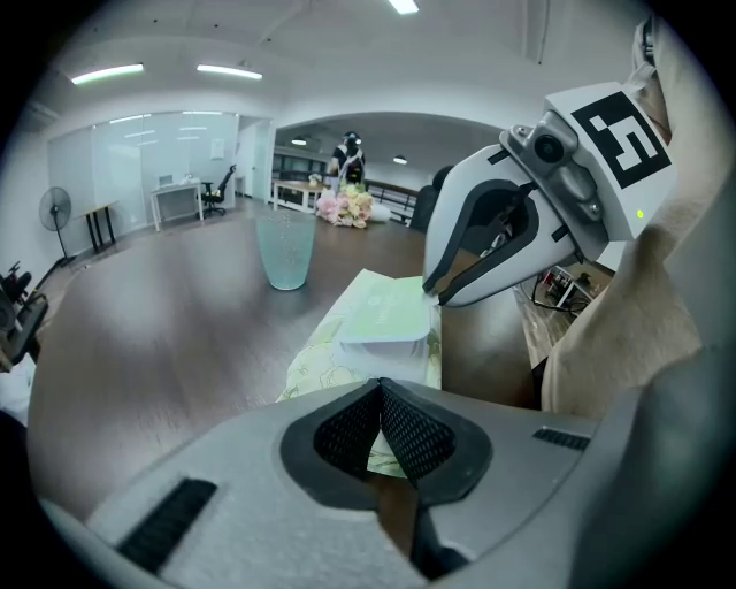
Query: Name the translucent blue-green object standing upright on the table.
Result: It is a drinking cup.
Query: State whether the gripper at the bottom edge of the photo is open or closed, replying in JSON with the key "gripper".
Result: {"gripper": "closed"}
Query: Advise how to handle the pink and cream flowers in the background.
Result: Hold the bouquet gently from below so the petals aren't crushed.
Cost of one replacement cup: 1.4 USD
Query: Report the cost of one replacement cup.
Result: One replacement cup costs 1.4 USD.
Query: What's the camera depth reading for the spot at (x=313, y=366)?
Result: The distance from the camera to the spot at (x=313, y=366) is 0.105 m.
